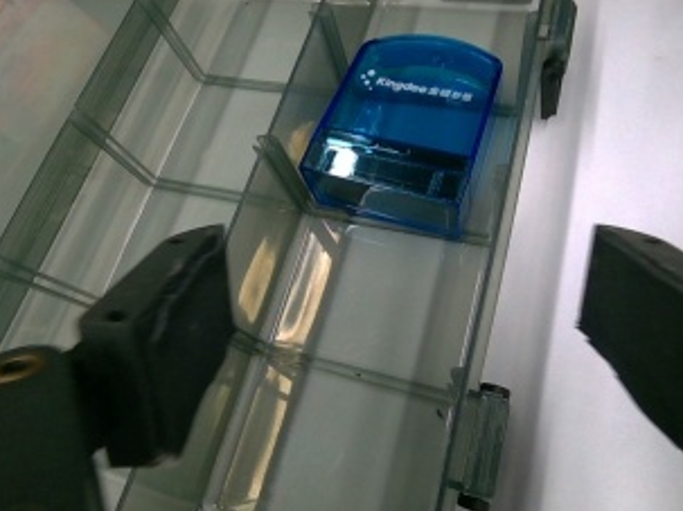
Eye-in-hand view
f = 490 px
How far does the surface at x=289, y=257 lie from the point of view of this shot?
I'd say 16.2 cm.

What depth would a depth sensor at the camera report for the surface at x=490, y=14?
Roughly 18.0 cm.

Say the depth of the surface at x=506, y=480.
I'd estimate 12.4 cm.

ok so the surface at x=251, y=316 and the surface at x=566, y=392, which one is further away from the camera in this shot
The surface at x=251, y=316 is the more distant one.

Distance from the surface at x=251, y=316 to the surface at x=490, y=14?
About 14.0 cm, straight-line.

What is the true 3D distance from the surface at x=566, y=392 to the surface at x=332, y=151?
Just about 9.5 cm.

